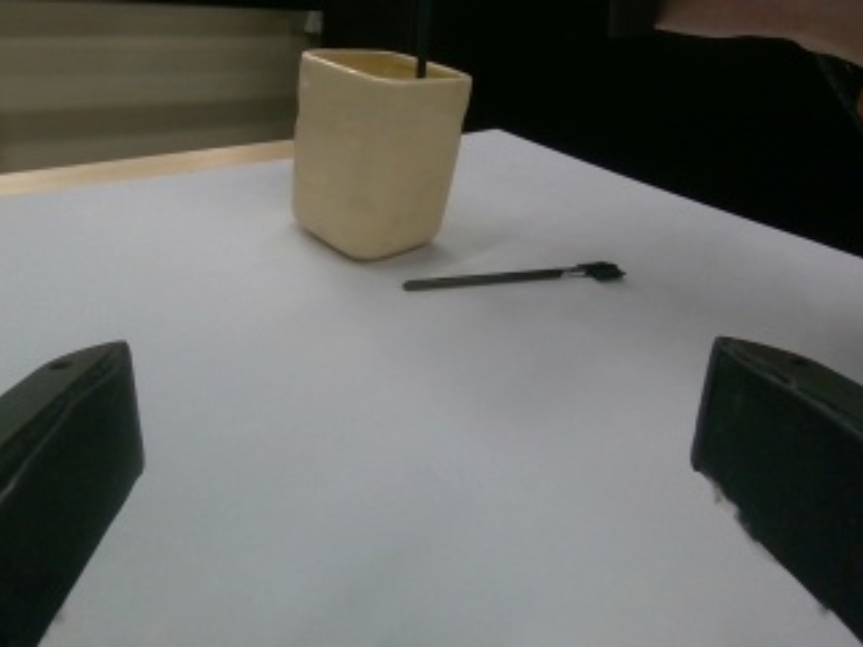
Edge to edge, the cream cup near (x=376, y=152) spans 4 in.
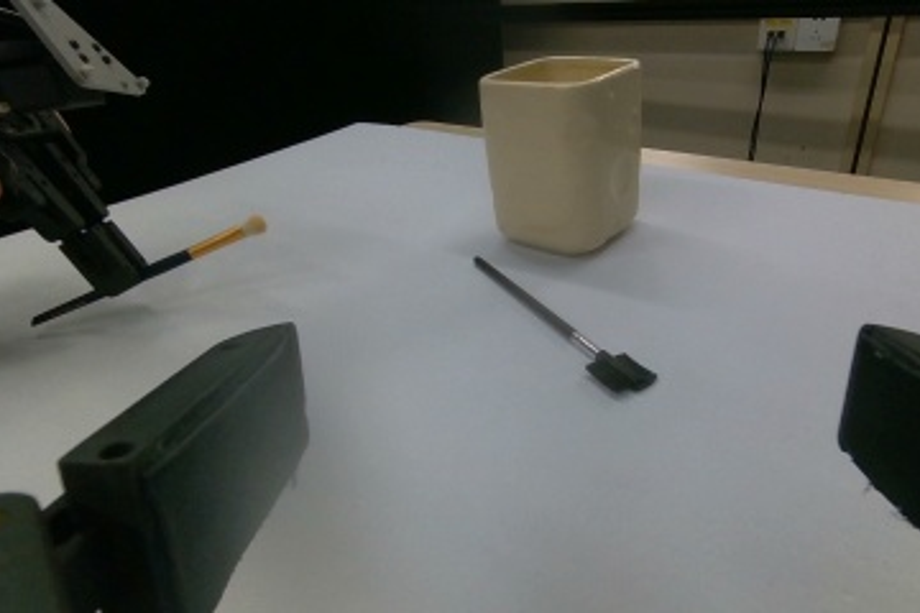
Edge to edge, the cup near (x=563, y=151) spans 4 in.
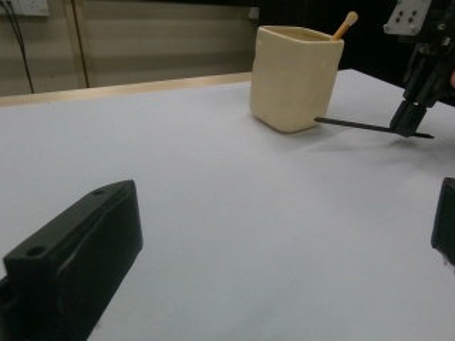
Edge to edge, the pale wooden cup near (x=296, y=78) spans 4 in.
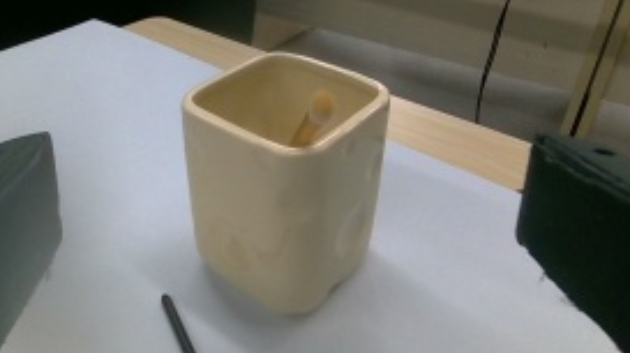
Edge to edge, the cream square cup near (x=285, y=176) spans 4 in.
